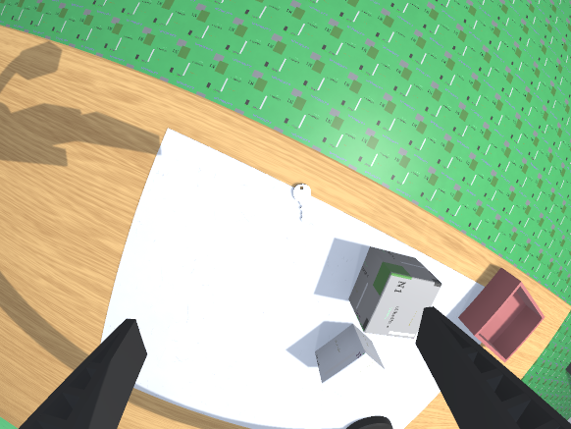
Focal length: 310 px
The direct distance between the key at [303, 199] and pixel [25, 291] works out to 42.7 cm.
The image puts the box at [392, 294] at a depth of 29.4 cm.
The camera is separated from pixel [402, 0] by 99.7 cm.
